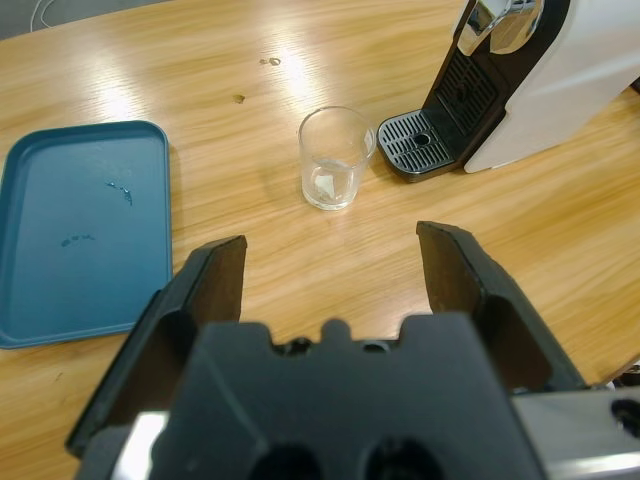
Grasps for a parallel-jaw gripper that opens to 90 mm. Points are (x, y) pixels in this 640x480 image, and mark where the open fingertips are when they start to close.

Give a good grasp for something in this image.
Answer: [[291, 142], [378, 161]]

